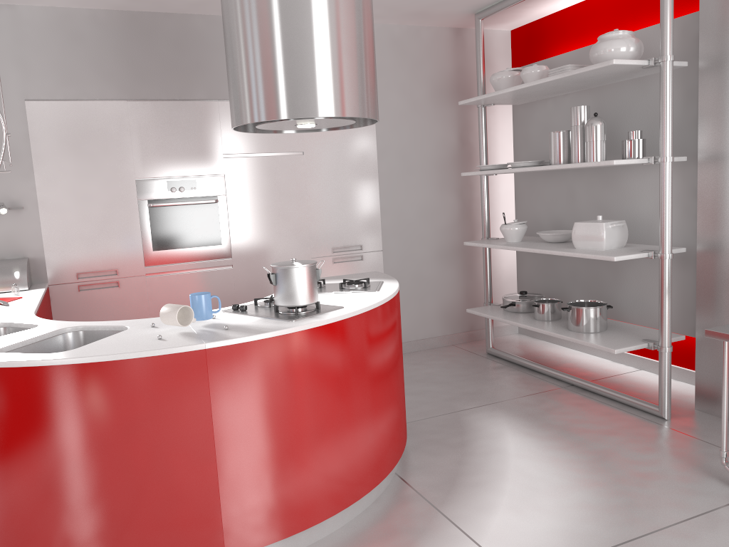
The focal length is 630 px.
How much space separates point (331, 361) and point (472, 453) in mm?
1174

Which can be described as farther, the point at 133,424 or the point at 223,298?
the point at 223,298

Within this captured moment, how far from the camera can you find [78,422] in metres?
2.07

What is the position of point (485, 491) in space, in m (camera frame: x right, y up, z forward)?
(0.54, -0.97, 2.81)

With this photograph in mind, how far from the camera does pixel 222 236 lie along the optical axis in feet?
14.8

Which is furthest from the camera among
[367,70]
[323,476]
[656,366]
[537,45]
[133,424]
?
[537,45]

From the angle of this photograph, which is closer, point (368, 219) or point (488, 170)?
point (488, 170)

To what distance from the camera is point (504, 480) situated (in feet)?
9.52

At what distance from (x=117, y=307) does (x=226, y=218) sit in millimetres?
956

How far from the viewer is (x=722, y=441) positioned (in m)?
2.73

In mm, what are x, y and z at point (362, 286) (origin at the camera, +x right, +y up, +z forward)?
(-12, -64, 3065)

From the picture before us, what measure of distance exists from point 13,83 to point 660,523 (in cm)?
421

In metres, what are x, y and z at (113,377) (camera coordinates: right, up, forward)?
(-0.82, -0.34, 2.06)

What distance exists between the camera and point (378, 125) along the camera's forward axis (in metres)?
4.91

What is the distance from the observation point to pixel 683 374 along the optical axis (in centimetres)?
408

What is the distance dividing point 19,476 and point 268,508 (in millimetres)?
839

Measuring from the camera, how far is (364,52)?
2579 mm

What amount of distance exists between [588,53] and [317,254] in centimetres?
234

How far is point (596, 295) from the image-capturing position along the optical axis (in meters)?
4.32

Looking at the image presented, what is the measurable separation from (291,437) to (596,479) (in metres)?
1.46

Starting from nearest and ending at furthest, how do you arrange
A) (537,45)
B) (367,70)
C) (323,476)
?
(323,476)
(367,70)
(537,45)

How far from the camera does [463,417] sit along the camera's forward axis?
371cm
